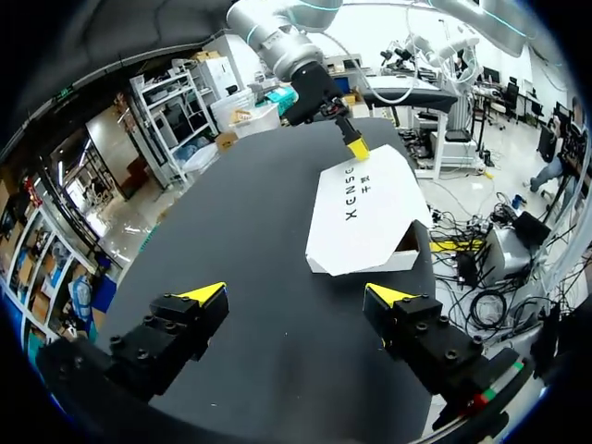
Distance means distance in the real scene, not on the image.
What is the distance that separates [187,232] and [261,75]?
531.5 centimetres

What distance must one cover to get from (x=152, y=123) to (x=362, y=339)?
10.793ft

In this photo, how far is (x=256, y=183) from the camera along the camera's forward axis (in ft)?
1.57

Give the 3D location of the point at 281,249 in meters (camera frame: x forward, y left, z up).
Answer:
(0.309, 0.026, -0.051)

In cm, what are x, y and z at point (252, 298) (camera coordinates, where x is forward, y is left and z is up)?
(25.8, 6.5, -11.6)

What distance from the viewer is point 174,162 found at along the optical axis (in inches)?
100.58

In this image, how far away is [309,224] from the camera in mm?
331

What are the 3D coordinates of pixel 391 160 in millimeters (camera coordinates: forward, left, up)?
(254, -137, 84)

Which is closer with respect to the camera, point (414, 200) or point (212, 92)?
point (414, 200)

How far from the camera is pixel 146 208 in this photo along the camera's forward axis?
2.72 metres

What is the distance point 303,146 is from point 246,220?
0.31 metres

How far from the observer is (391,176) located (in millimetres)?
232

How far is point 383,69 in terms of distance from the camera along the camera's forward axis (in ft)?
9.41

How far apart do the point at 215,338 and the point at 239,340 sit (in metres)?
0.04

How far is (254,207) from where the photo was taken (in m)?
0.41

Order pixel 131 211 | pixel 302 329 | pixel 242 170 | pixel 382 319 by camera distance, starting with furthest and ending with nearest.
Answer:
pixel 131 211 → pixel 242 170 → pixel 302 329 → pixel 382 319

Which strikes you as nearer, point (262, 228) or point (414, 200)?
point (414, 200)

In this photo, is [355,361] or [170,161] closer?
[355,361]

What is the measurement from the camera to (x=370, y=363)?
0.520 ft

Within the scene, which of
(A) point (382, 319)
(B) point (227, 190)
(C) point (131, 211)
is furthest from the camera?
(C) point (131, 211)

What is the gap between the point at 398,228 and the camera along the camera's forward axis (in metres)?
0.18

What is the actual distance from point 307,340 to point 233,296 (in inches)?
5.18

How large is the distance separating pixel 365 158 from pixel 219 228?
1.042ft
